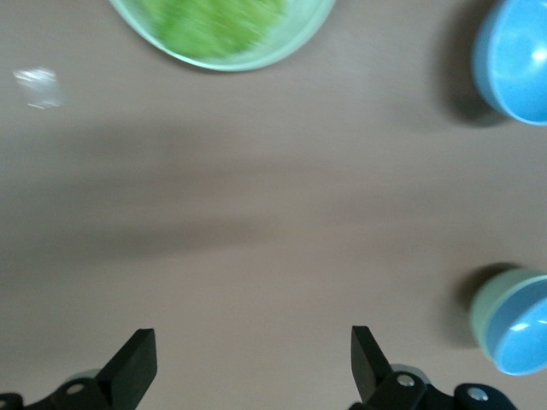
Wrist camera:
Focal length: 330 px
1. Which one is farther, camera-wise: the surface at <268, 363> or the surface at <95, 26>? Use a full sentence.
Of the surface at <268, 363> and the surface at <95, 26>, the camera is farther from the surface at <268, 363>.
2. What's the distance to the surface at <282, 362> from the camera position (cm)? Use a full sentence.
The scene depth at the surface at <282, 362> is 43 cm.
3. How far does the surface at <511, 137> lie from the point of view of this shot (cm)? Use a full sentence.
The surface at <511, 137> appears at a camera distance of 36 cm.
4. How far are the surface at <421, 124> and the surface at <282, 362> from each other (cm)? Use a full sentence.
The distance of the surface at <421, 124> from the surface at <282, 362> is about 33 cm.
